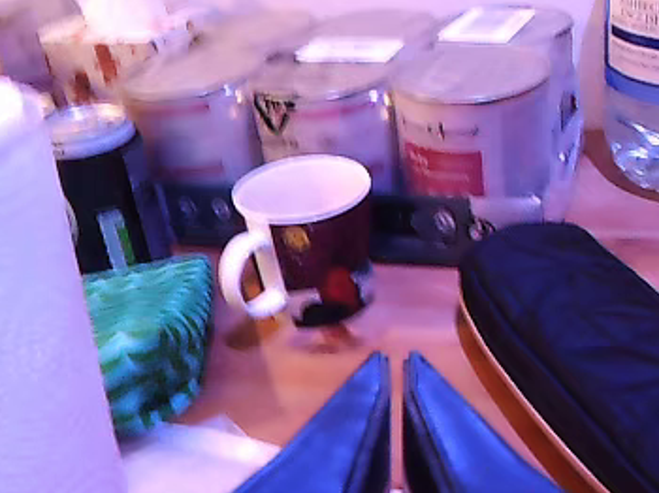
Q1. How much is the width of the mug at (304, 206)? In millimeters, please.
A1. 81 mm.

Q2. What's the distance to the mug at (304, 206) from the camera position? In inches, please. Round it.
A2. 20 in.

